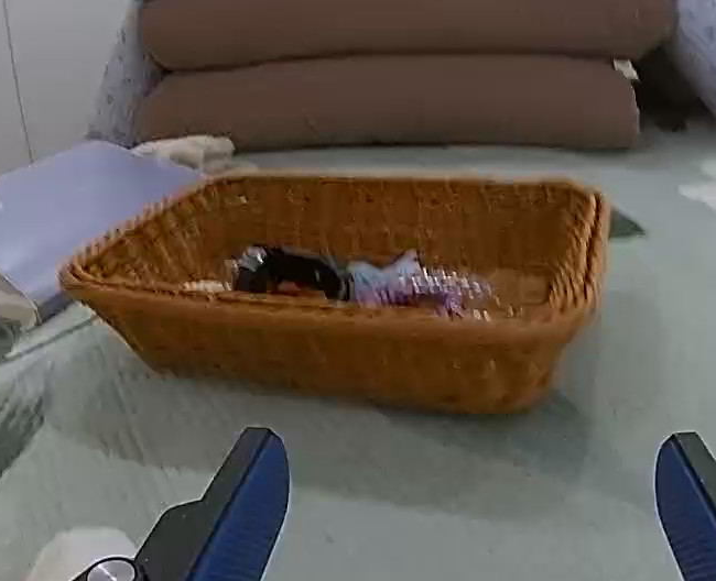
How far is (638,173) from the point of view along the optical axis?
59.9cm

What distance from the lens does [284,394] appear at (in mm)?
340

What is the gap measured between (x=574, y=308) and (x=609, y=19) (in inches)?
20.09

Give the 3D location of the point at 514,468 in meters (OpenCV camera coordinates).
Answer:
(0.064, 0.075, 0.272)

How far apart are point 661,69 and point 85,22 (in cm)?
136.7

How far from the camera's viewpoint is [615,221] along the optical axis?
49.4 centimetres

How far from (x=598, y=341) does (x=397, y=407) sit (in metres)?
0.118

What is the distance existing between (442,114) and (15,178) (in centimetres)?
44.1

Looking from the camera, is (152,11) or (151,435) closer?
(151,435)

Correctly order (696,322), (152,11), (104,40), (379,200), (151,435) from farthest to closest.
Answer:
(104,40) → (152,11) → (379,200) → (696,322) → (151,435)

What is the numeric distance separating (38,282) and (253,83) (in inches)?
15.50

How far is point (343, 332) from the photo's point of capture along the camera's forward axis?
281mm

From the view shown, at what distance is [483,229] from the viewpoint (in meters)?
0.420

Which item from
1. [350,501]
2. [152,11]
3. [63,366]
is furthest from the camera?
[152,11]

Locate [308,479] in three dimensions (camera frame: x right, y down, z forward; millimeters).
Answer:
(-23, 81, 284)

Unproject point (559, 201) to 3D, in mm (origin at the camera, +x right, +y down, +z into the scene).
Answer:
(122, -54, 397)

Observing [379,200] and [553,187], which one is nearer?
[553,187]

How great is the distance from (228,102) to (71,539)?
1.963ft

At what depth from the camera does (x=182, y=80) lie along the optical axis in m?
0.794

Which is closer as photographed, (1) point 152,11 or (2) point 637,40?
(2) point 637,40

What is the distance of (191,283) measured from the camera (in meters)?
0.443

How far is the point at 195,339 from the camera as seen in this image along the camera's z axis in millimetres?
338

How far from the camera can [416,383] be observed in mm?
300
